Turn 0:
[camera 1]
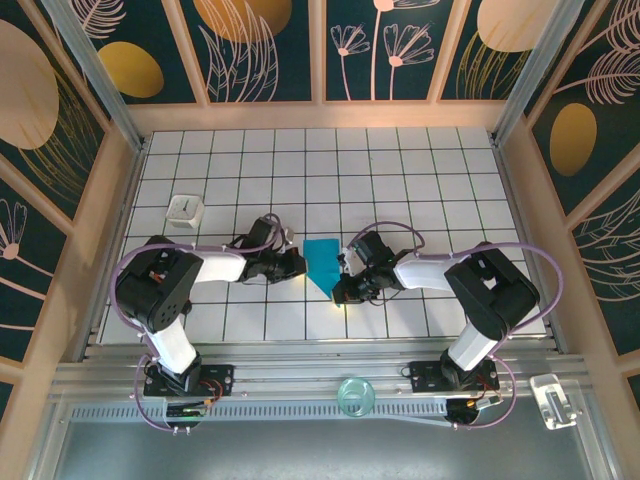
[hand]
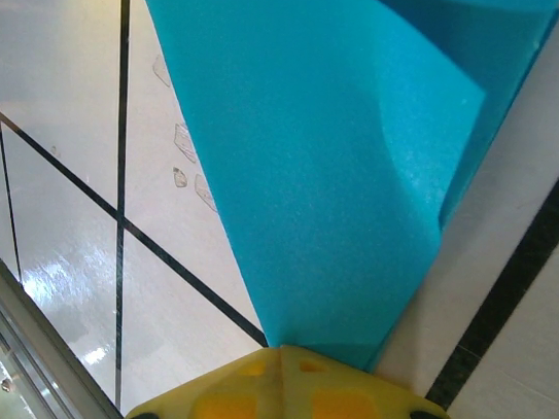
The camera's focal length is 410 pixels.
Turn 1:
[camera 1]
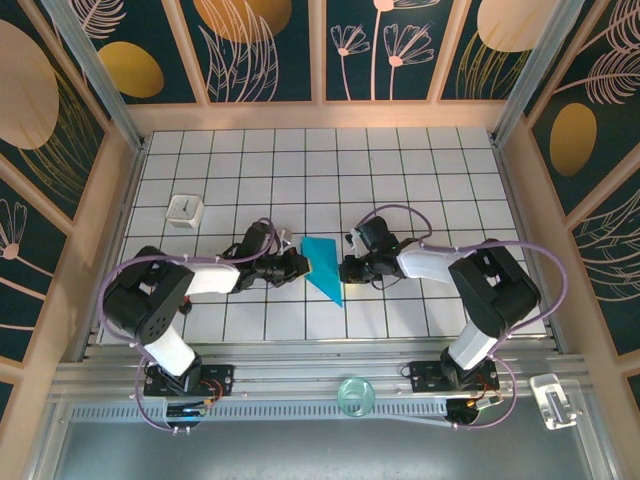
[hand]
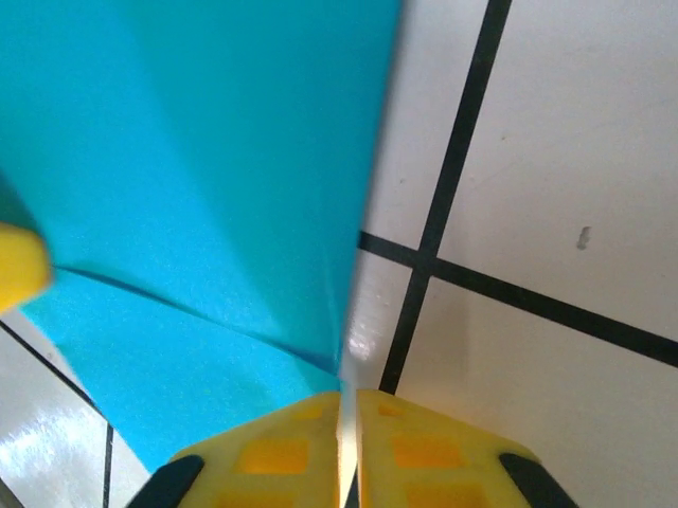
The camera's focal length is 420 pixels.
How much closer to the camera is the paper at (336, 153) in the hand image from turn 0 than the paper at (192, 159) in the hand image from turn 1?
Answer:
4.0 cm
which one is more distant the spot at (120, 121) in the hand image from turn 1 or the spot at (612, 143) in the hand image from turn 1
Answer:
the spot at (120, 121) in the hand image from turn 1
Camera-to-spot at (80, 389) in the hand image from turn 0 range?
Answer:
21.5 cm
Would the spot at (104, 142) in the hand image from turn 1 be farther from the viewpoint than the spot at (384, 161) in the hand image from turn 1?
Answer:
yes
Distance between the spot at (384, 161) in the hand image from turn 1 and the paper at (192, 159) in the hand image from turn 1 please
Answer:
5.4 cm
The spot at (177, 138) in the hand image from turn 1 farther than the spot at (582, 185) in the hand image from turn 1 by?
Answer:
4.4 cm
